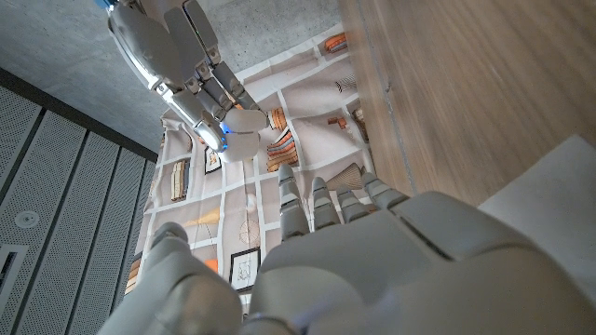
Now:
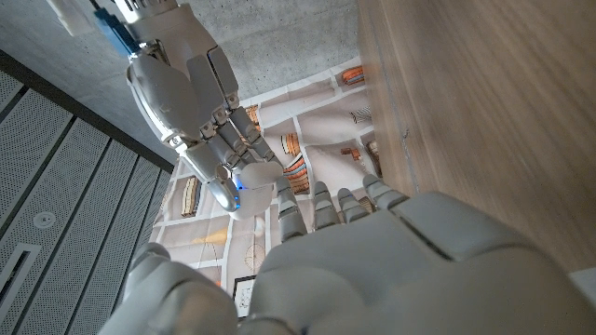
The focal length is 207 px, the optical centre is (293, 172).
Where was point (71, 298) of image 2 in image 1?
[68, 294]
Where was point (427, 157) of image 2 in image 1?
[409, 105]
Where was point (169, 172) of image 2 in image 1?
[154, 161]
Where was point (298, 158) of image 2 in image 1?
[285, 132]
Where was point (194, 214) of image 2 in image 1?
[184, 198]
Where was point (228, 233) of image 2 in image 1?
[221, 212]
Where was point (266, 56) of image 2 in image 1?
[245, 28]
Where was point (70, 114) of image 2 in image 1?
[38, 107]
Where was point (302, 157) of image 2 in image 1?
[289, 131]
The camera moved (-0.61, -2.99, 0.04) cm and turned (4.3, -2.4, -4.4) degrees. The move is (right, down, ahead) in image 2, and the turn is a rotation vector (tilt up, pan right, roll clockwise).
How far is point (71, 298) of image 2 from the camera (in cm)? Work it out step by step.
Same point in image 1: (68, 294)
Lens distortion: small, but non-square pixels can throw off triangulation
Depth ~ 103.8 cm
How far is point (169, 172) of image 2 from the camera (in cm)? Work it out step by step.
Same point in image 1: (154, 161)
Lens distortion: small
Without the rotation = (154, 161) rotated by (-4.3, 2.4, 4.4) degrees = (167, 167)
Parallax in y = 167 - 172 = -5 px, too small to triangulate
Depth ~ 171.2 cm
